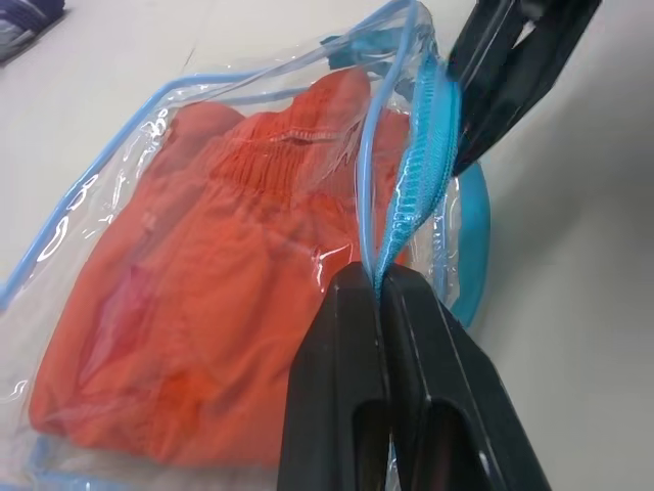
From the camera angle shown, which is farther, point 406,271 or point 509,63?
point 509,63

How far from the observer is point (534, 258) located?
169 millimetres

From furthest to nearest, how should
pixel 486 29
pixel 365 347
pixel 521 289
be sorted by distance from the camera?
pixel 521 289 → pixel 486 29 → pixel 365 347

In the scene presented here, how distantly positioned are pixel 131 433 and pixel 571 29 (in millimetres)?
194

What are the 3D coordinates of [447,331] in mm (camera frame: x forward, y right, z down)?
(67, 20, 14)

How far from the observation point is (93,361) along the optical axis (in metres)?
0.155

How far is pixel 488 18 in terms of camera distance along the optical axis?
11.8 centimetres

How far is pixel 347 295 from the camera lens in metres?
0.074

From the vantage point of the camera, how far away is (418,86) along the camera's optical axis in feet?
0.376

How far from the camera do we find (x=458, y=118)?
0.110m

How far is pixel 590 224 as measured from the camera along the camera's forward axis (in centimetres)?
17.3

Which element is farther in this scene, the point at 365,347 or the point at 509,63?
the point at 509,63

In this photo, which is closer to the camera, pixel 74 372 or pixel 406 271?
pixel 406 271

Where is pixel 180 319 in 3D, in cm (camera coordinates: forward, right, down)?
(14.7, -5.4, 2.7)

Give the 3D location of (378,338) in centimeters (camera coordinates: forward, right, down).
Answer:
(6.6, 0.8, 1.5)

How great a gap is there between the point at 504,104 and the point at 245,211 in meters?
0.100

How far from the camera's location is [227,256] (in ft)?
0.505

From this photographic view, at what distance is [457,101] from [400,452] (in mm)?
91

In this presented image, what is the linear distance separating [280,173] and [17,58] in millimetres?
578

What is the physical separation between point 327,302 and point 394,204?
31 mm

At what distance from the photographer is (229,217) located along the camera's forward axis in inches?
6.52

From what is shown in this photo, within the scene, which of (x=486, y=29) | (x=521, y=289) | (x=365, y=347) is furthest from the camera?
(x=521, y=289)

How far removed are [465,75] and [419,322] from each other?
0.278 ft
